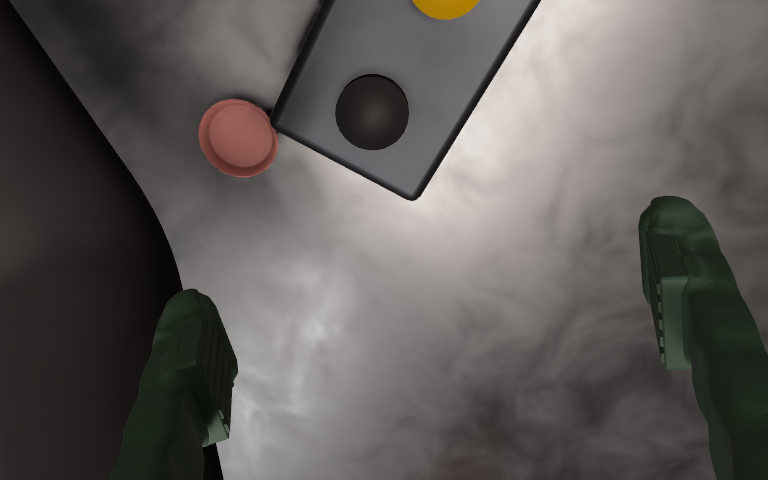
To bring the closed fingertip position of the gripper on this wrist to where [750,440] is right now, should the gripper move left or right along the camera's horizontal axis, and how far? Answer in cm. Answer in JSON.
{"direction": "right", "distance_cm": 4.3}

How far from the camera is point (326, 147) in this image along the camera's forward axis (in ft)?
0.978

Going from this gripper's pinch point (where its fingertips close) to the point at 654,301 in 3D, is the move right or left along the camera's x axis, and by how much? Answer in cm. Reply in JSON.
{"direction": "right", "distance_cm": 5.5}

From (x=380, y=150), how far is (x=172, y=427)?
0.648ft

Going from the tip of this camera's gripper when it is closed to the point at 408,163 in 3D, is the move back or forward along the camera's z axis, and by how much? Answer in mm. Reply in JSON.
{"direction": "forward", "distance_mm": 124}

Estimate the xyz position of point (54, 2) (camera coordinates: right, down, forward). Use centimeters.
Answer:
(-18.9, -13.6, 33.0)

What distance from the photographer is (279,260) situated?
1.295 ft

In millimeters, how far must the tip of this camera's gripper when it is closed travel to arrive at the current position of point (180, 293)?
73

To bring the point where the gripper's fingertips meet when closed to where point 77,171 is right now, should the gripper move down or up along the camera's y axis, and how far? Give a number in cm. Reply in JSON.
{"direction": "up", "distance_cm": 4.1}

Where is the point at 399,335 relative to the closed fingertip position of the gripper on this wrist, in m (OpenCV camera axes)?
(-0.001, 0.054, 0.241)

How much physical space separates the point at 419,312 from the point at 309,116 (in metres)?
0.175

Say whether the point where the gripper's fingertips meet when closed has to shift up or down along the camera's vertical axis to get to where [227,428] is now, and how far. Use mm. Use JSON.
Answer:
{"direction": "down", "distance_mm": 34}

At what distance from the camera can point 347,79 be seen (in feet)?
0.928

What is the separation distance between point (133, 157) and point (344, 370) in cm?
20.9

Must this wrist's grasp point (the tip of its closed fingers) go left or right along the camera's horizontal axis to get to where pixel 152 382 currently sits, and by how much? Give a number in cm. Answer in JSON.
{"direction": "left", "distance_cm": 6.9}

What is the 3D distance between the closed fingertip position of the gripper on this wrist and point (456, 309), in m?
0.236

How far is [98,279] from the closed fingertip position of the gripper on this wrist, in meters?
0.115

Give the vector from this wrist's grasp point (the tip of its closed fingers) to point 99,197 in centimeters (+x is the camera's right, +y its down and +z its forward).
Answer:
(-11.8, -3.1, 4.0)

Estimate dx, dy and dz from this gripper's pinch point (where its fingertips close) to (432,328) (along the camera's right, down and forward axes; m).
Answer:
(0.023, 0.048, 0.238)

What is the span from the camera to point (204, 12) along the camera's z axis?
1.079ft
